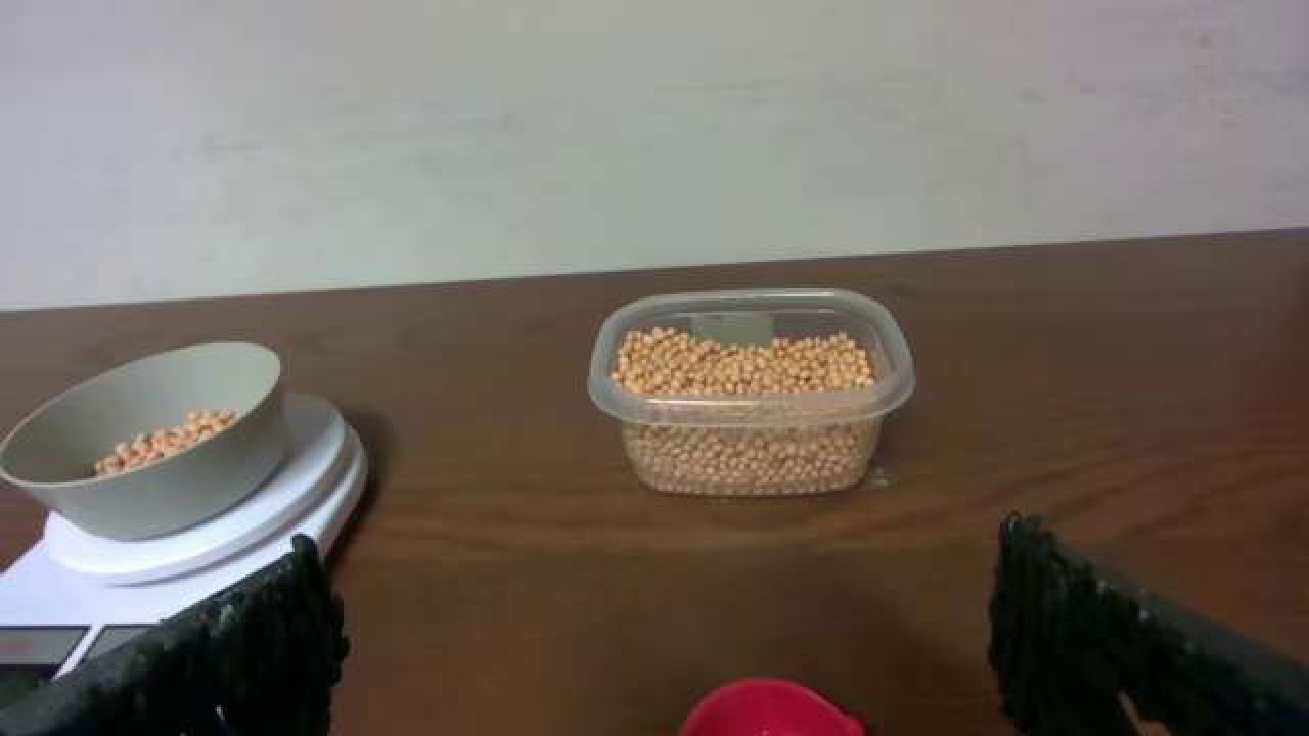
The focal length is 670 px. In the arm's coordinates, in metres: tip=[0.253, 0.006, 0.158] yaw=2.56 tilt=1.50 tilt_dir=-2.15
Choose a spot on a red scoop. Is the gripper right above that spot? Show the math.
Red scoop: at (761, 706)
Spot straight below the gripper: below the image
Error right in the image ≈ 0.026 m
Error up in the image ≈ 0.070 m
Image right, in the arm's axes = (cos(yaw), sin(yaw)) = (cos(2.56), sin(2.56)) = (-0.836, 0.549)
Image up, in the arm's axes = (-sin(yaw), cos(yaw)) = (-0.549, -0.836)
Move = error right · image right + error up · image up = 0.026 · (-0.836, 0.549) + 0.070 · (-0.549, -0.836) = (-0.060, -0.044) m
Goal = tip + move = (0.253, 0.006) + (-0.060, -0.044) = (0.193, -0.038) m
Length of the move = √((-0.060)² + (-0.044)²) = 0.074 m
Lined up (within 0.02 m)? 0.074 ≥ 0.02, so no
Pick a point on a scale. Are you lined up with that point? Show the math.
Scale: at (93, 589)
Spot straight below the gripper: below the image
Error right in the image ≈ -0.272 m
Error up in the image ≈ 0.149 m
Image right, in the arm's axes = (cos(yaw), sin(yaw)) = (cos(2.56), sin(2.56)) = (-0.836, 0.549)
Image up, in the arm's axes = (-sin(yaw), cos(yaw)) = (-0.549, -0.836)
Move = error right · image right + error up · image up = -0.272 · (-0.836, 0.549) + 0.149 · (-0.549, -0.836) = (0.146, -0.274) m
Goal = tip + move = (0.253, 0.006) + (0.146, -0.274) = (0.399, -0.268) m
Length of the move = √(0.146² + (-0.274)²) = 0.310 m
Lined up (within 0.02 m)? 0.310 ≥ 0.02, so no
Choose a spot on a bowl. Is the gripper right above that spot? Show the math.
Bowl: at (148, 501)
Spot straight below the gripper: below the image
Error right in the image ≈ -0.227 m
Error up in the image ≈ 0.154 m
Image right, in the arm's axes = (cos(yaw), sin(yaw)) = (cos(2.56), sin(2.56)) = (-0.836, 0.549)
Image up, in the arm's axes = (-sin(yaw), cos(yaw)) = (-0.549, -0.836)
Move = error right · image right + error up · image up = -0.227 · (-0.836, 0.549) + 0.154 · (-0.549, -0.836) = (0.105, -0.253) m
Goal = tip + move = (0.253, 0.006) + (0.105, -0.253) = (0.358, -0.247) m
Length of the move = √(0.105² + (-0.253)²) = 0.274 m
Lined up (within 0.02 m)? 0.274 ≥ 0.02, so no
